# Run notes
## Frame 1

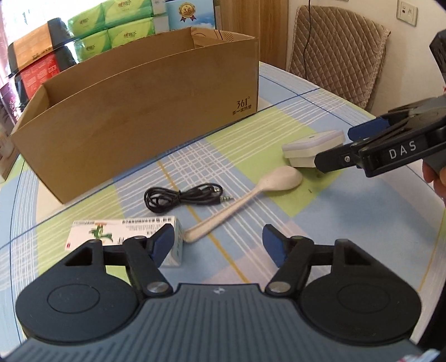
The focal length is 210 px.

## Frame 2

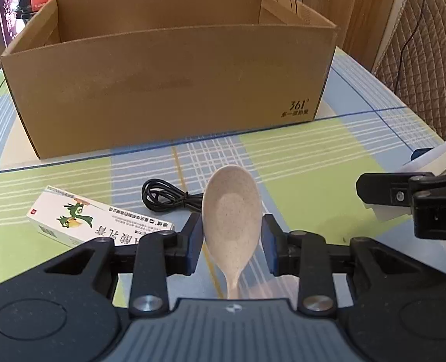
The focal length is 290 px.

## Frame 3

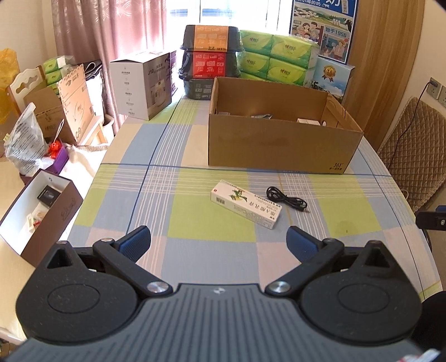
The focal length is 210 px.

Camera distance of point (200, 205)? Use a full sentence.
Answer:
The distance from the camera to point (200, 205) is 379 mm.
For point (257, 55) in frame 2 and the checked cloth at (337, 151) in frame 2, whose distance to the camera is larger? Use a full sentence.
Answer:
Of point (257, 55) in frame 2 and the checked cloth at (337, 151) in frame 2, the one with the larger depth is the checked cloth at (337, 151) in frame 2.
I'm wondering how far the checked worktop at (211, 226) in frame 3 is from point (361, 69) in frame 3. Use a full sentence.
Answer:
Point (361, 69) in frame 3 and the checked worktop at (211, 226) in frame 3 sit about 890 mm from each other.
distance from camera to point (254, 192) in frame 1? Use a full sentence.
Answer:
The scene depth at point (254, 192) in frame 1 is 210 mm.
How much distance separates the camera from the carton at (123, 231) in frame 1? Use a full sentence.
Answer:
The carton at (123, 231) in frame 1 appears at a camera distance of 171 mm.
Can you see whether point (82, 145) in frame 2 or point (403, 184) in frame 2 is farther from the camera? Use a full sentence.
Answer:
Of point (82, 145) in frame 2 and point (403, 184) in frame 2, the one sitting further away is point (82, 145) in frame 2.
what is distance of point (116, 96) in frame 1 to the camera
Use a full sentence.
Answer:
From the lens, point (116, 96) in frame 1 is about 188 mm away.
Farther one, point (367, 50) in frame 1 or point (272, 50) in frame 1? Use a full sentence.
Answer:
Checking point (367, 50) in frame 1 against point (272, 50) in frame 1, the farther from the camera turns out to be point (272, 50) in frame 1.
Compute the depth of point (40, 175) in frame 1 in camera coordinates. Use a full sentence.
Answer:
The distance between the camera and point (40, 175) in frame 1 comes out to 182 mm.
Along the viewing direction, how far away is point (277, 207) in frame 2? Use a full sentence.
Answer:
The scene depth at point (277, 207) in frame 2 is 265 mm.
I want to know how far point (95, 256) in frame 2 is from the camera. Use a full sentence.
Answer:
From where the picture was taken, point (95, 256) in frame 2 is about 85 mm away.
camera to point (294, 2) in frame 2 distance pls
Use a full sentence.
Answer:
The scene depth at point (294, 2) in frame 2 is 313 mm.
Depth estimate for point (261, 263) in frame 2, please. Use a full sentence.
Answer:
Measured from the camera, point (261, 263) in frame 2 is 226 mm away.
